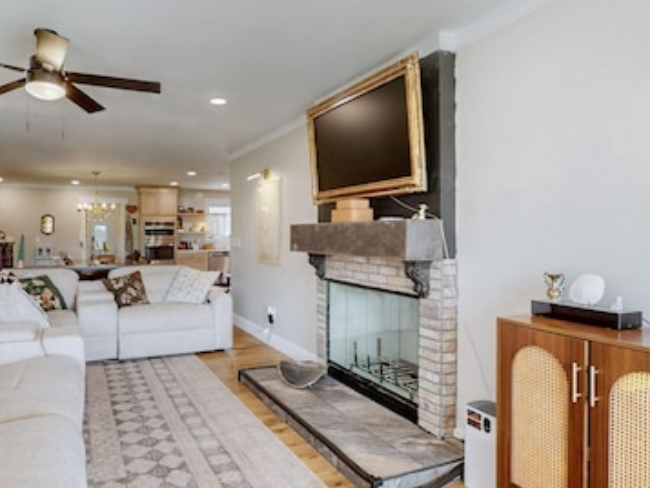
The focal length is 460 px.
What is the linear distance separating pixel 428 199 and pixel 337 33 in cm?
111

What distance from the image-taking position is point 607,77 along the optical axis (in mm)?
2171

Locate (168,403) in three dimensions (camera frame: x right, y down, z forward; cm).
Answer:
(-117, 118, 331)

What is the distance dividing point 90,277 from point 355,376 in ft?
13.1

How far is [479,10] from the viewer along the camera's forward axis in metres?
2.54

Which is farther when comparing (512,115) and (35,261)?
(35,261)

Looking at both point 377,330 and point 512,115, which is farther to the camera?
point 377,330

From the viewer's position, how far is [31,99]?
11.5 feet

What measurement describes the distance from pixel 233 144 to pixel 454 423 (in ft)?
13.6

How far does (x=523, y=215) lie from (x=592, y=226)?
0.34m

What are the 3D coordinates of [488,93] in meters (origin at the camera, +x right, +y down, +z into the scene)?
(0.85, -0.81, 2.68)

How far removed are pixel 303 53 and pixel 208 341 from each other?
3.11 metres

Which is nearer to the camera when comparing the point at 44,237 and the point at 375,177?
the point at 375,177

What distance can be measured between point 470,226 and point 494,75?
817mm

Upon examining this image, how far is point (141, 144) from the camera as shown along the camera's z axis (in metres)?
5.56

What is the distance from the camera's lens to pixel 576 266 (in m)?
2.30

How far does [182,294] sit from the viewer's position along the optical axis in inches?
194

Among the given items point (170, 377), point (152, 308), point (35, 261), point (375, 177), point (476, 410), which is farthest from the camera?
point (35, 261)

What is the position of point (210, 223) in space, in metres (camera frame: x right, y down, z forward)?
(-2.93, -0.52, 11.28)

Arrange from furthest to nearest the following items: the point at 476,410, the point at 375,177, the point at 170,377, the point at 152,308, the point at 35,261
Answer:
the point at 35,261 > the point at 152,308 > the point at 170,377 > the point at 375,177 > the point at 476,410

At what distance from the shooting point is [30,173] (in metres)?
7.76

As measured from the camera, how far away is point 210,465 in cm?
246

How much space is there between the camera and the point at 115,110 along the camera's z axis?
3995 mm
